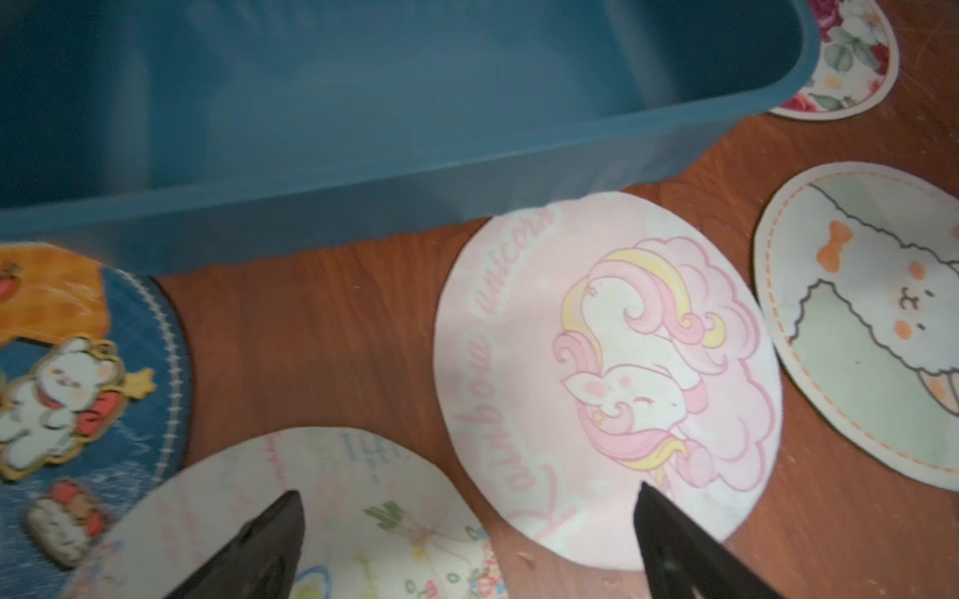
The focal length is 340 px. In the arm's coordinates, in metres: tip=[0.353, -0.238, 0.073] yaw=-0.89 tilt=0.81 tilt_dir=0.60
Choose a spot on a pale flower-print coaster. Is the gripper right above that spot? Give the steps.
Pale flower-print coaster: at (363, 467)
Where the gripper would land: (462, 472)
Gap right in the image ≈ -0.044 m
Gap up in the image ≈ 0.002 m
Image right, in the arm's axes = (cos(yaw), sin(yaw)) = (cos(-0.89), sin(-0.89)) = (0.629, -0.777)
Image up, in the arm's axes = (-sin(yaw), cos(yaw)) = (0.777, 0.629)
Move = gap right × image right + gap up × image up = -0.044 × (0.629, -0.777) + 0.002 × (0.777, 0.629) = (-0.026, 0.035) m
New position = tip + move = (0.353, -0.238) + (-0.026, 0.035) = (0.327, -0.203) m
Length of the move = √((-0.026)² + 0.035²) = 0.044 m
Lined up (within 0.02 m)? 0.044 ≥ 0.02, so no
